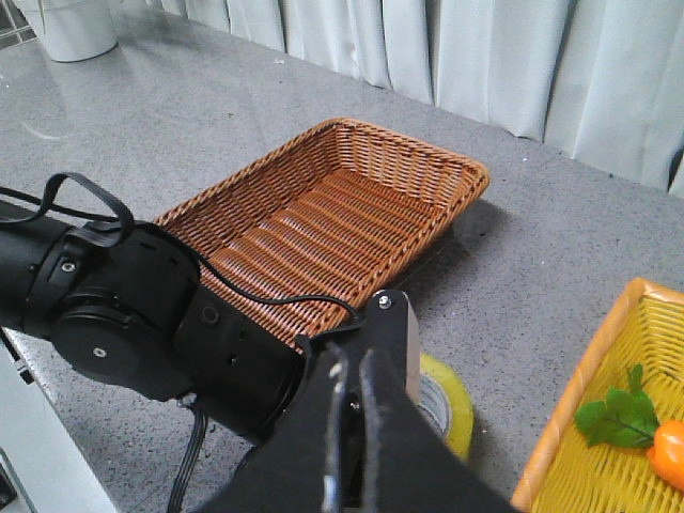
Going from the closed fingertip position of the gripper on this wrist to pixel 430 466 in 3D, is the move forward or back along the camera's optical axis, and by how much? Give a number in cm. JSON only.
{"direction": "back", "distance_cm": 4.7}

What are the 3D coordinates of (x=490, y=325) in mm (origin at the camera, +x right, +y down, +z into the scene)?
(133, 74, 484)

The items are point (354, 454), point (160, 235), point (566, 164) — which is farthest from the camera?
point (566, 164)

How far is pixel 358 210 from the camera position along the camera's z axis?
0.61 m

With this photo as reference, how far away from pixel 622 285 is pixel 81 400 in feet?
1.67

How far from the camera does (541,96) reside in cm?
66.1

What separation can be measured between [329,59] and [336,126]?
32.1cm

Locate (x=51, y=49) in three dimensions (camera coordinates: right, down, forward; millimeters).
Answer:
(-595, -395, 1067)

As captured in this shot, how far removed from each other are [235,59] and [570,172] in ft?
2.20

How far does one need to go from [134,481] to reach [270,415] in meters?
0.20

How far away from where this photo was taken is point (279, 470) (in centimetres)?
7.0

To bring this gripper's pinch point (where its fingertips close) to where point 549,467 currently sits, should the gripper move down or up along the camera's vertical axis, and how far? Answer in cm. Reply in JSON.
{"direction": "down", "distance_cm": 10.4}

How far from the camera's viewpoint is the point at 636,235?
21.70 inches

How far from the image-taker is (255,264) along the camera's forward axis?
55.8 cm

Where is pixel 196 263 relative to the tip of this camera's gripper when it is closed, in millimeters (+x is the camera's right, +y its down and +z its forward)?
(-78, -23, 153)

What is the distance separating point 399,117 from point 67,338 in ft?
2.08

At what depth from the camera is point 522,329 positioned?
1.567 ft

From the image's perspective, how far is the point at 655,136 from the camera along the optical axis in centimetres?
56.4

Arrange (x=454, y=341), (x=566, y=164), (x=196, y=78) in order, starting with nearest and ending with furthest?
(x=454, y=341), (x=566, y=164), (x=196, y=78)

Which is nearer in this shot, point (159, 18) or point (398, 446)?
point (398, 446)

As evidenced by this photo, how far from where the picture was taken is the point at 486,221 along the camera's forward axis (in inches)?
23.29

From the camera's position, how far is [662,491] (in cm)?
35.8

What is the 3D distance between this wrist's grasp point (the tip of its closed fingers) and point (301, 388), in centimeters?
17.1

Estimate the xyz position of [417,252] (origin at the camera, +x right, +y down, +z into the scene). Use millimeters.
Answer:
(65, 7, 475)

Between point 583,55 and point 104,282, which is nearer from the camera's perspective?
point 104,282

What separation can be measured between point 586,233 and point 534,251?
6.3 cm
